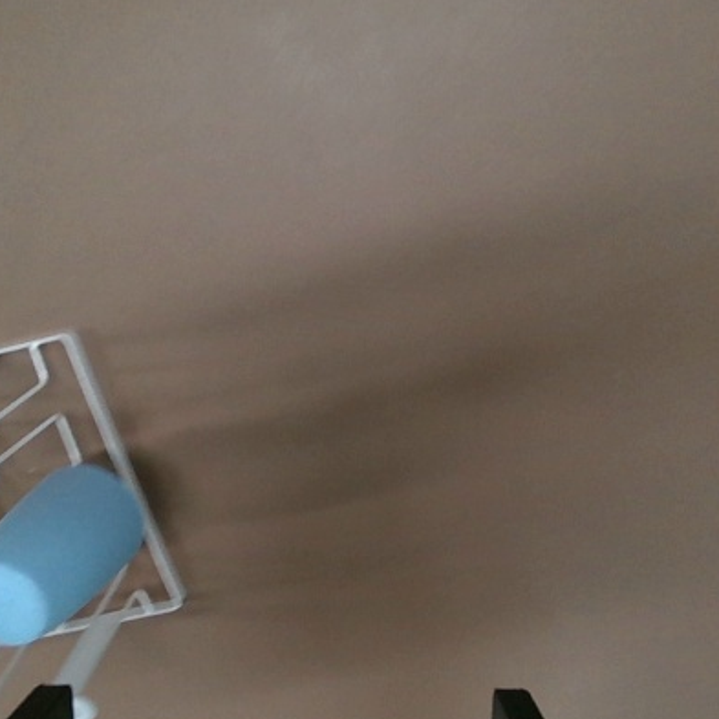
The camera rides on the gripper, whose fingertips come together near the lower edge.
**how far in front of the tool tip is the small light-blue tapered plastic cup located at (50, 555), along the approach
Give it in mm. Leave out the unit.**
236

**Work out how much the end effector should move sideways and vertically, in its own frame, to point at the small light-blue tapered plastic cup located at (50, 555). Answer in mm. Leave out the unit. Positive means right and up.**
[-150, -29]

